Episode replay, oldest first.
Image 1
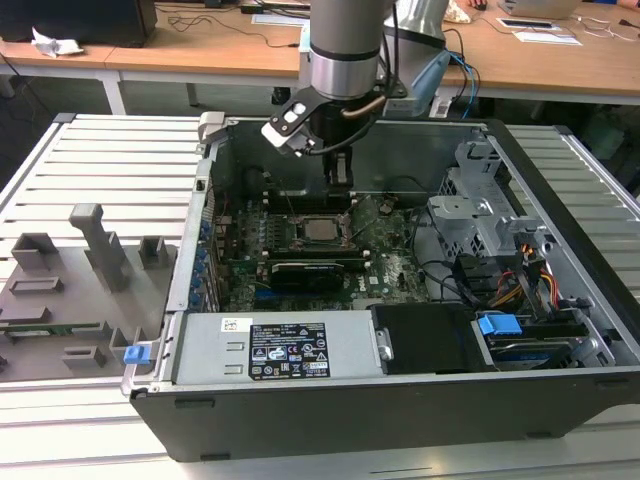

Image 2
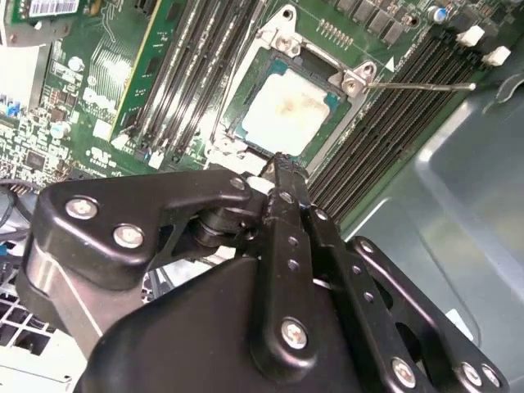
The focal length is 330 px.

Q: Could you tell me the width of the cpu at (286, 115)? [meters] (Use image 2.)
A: 0.04 m or so.
